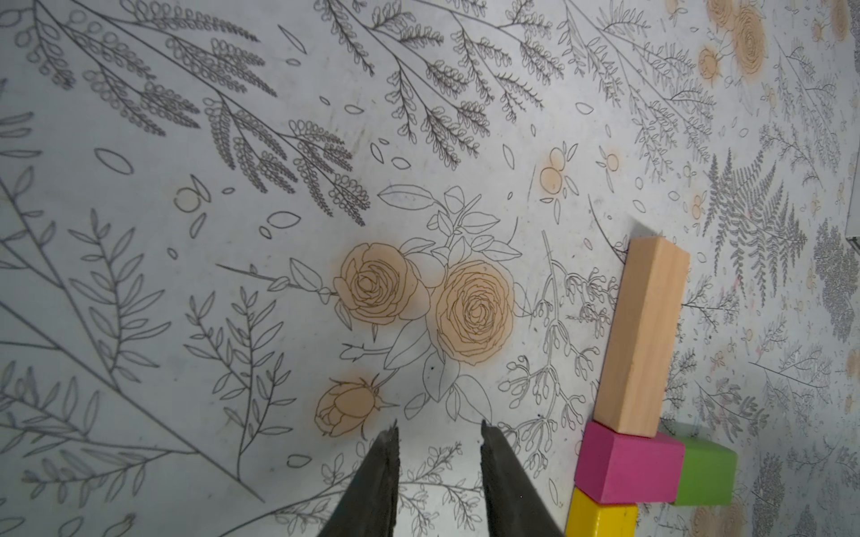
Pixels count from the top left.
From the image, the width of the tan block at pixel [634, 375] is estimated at 3.1 centimeters.
